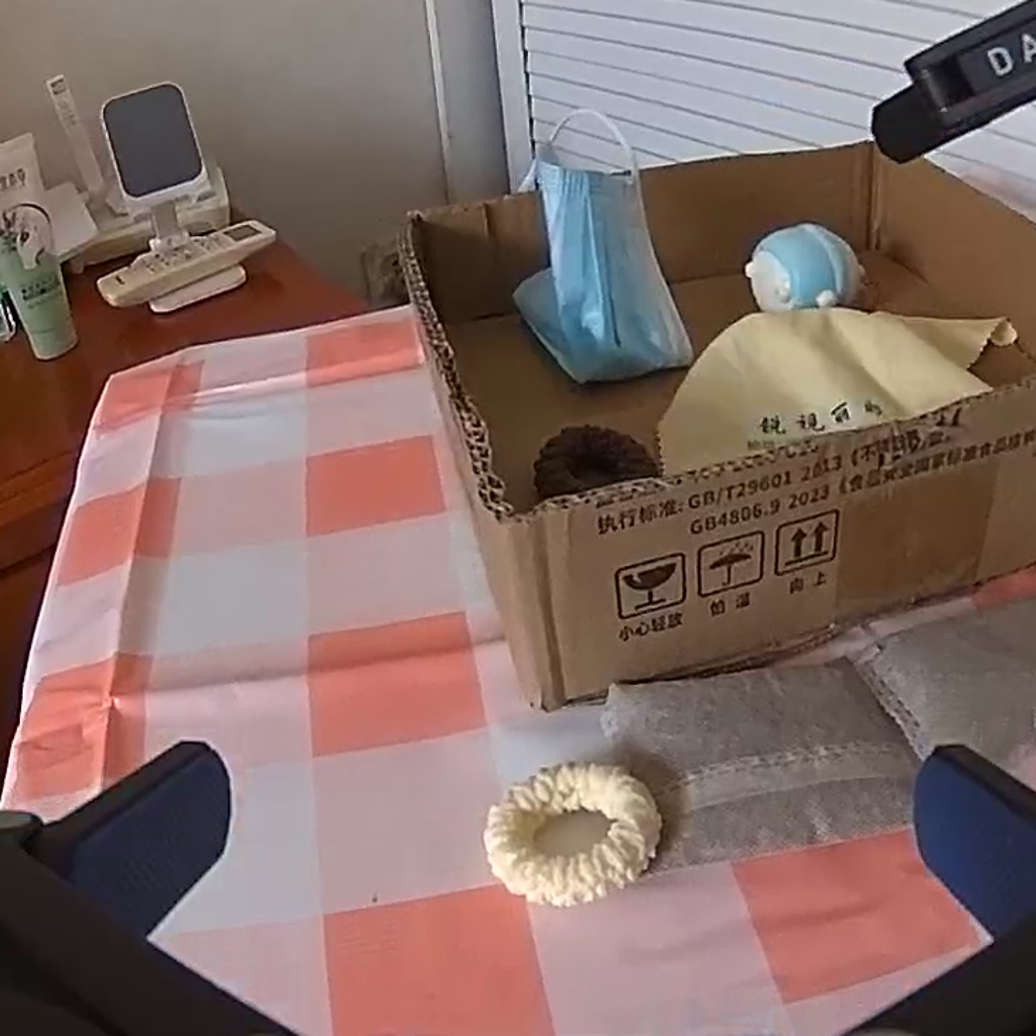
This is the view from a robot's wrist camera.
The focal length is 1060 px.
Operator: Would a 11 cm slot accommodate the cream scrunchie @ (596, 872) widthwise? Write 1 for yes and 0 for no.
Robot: 1
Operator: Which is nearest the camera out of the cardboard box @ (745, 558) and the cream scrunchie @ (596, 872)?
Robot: The cream scrunchie.
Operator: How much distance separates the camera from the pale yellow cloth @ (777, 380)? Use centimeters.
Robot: 39.9 cm.
